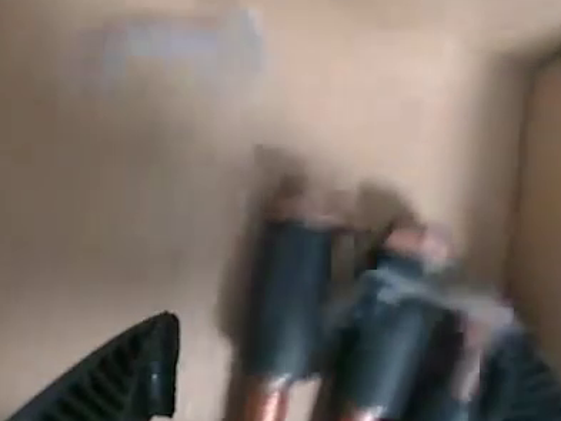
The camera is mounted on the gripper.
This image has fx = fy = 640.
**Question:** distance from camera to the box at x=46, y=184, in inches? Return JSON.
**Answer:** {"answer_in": 5.8}

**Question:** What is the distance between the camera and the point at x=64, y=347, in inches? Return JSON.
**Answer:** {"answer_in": 5.6}

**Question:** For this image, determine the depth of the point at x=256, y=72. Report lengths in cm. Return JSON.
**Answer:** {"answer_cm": 16.2}

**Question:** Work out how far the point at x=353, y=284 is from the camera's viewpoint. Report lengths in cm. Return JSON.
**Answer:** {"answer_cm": 15.1}

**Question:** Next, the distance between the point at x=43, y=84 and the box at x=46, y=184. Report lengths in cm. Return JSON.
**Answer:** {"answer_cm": 2.4}

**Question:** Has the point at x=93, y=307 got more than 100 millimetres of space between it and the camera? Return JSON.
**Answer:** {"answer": true}

